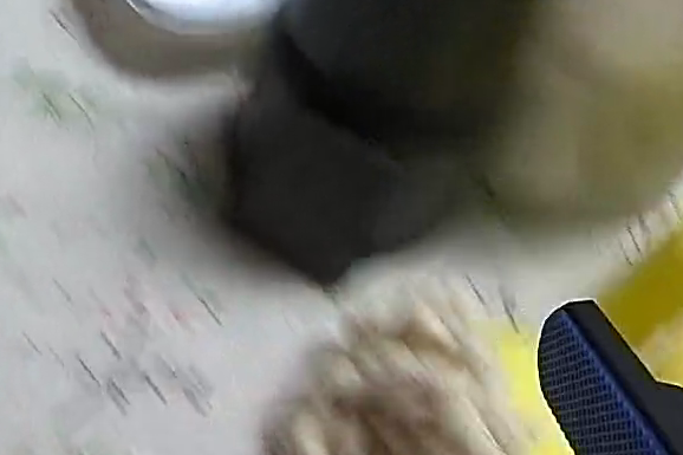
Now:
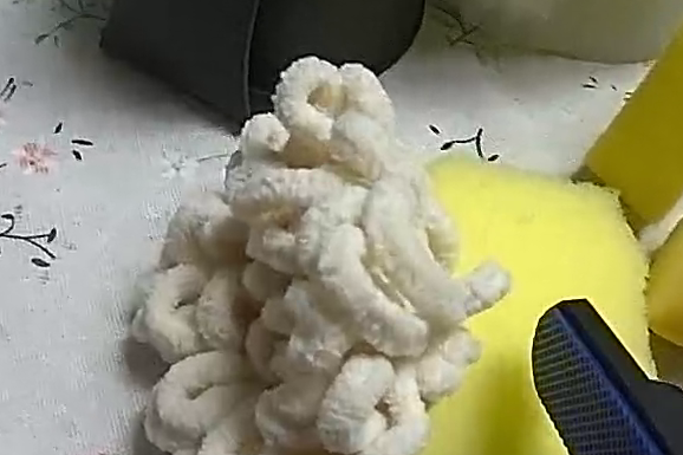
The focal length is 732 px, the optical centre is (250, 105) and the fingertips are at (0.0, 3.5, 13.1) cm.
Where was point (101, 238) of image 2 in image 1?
[243, 384]
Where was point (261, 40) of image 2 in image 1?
[366, 237]
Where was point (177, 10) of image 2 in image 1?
[300, 208]
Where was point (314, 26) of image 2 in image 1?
[399, 219]
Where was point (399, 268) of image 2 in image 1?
[498, 427]
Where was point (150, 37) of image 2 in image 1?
[271, 222]
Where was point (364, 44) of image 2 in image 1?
[421, 220]
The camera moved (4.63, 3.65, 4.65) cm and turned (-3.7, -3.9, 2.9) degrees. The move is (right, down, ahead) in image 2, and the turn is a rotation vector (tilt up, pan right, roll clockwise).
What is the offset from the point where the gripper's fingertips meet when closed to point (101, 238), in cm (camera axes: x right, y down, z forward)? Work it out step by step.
Match in image 1: (243, 384)
Lens distortion: noticeable, but triangulation still works here
Without the rotation = (243, 384) rotated by (3.7, 3.9, -2.9) degrees = (305, 330)
Disparity in x = 305 - 101 = 204 px
Pixels from centre = 305 - 250 = 55 px
Depth = (focal length · move right - pixels from centre · move ahead) / disparity = (732 · 4.63 - 55 · 4.65) / 204 = (3389.16 - 255.75) / 204 = 3133.41 / 204 = 15.4 cm
Right of the camera = (x - centre x) · depth / focal length = (101 - 250) · 15.4 / 732 = -3.1 cm
Down from the camera = (y - centre y) · depth / focal length = (238 - 105) · 15.4 / 732 = 2.8 cm
Offset = (right, down, depth) - fingertips = (-3.1, 2.8, 15.4) - (0.0, 3.5, 13.1) = (-3.1, -0.7, 2.3) cm
Between the fingers? no
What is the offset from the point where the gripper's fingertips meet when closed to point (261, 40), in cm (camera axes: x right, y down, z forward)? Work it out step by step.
Match in image 1: (366, 237)
Lens distortion: small
Without the rotation = (366, 237) rotated by (3.7, 3.9, -2.9) degrees = (422, 183)
Disparity in x = 422 - 261 = 161 px
Pixels from centre = 422 - 250 = 172 px
Depth = (focal length · move right - pixels from centre · move ahead) / disparity = (732 · 4.63 - 172 · 4.65) / 161 = (3389.16 - 799.8) / 161 = 2589.36 / 161 = 16.1 cm
Right of the camera = (x - centre x) · depth / focal length = (261 - 250) · 16.1 / 732 = 0.2 cm
Down from the camera = (y - centre y) · depth / focal length = (40 - 105) · 16.1 / 732 = -1.4 cm
Offset = (right, down, depth) - fingertips = (0.2, -1.4, 16.1) - (0.0, 3.5, 13.1) = (0.2, -4.9, 3.0) cm
Between the fingers? no
